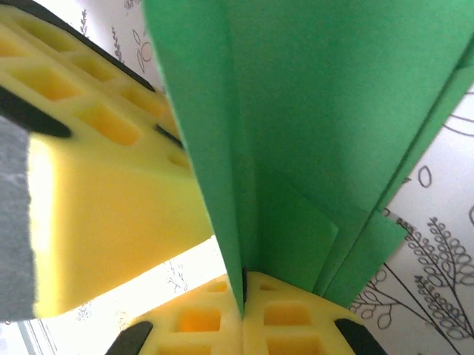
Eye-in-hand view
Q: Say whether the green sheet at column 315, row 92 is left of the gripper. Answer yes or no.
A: No
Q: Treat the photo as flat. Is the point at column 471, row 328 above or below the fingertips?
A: Below
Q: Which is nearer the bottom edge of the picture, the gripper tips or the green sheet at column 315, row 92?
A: The gripper tips
